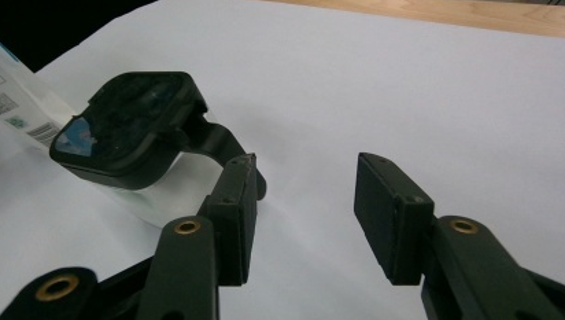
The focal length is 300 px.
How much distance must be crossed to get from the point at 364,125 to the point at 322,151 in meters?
0.039

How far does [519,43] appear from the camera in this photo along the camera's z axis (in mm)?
241

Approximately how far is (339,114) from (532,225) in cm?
14.3

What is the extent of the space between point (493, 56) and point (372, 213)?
0.765ft

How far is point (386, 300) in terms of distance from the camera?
156 mm

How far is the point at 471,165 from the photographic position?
0.188 meters

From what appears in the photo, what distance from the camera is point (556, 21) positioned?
270 millimetres

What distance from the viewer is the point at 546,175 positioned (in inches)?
6.79

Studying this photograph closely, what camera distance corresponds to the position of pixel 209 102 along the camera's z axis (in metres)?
0.302

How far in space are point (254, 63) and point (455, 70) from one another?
0.192 meters

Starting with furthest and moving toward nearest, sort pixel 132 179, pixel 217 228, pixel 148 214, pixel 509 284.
pixel 148 214, pixel 132 179, pixel 217 228, pixel 509 284

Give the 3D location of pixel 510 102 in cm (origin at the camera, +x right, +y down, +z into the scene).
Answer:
(16.2, -4.1, 20.9)

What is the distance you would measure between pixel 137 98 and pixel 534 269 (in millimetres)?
230

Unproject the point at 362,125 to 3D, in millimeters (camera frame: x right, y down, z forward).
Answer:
(62, -27, 231)

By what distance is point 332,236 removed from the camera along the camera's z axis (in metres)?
0.184

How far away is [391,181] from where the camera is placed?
7.9 centimetres

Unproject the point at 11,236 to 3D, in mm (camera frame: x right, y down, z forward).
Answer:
(-236, 67, 259)

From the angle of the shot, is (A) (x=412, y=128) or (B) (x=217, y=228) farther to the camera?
(A) (x=412, y=128)

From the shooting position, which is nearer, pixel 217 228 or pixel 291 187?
pixel 217 228

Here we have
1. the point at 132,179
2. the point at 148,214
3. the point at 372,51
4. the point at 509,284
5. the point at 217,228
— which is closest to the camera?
the point at 509,284

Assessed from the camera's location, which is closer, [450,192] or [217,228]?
[217,228]

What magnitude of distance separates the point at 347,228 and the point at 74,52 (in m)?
0.521

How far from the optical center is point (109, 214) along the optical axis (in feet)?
0.802
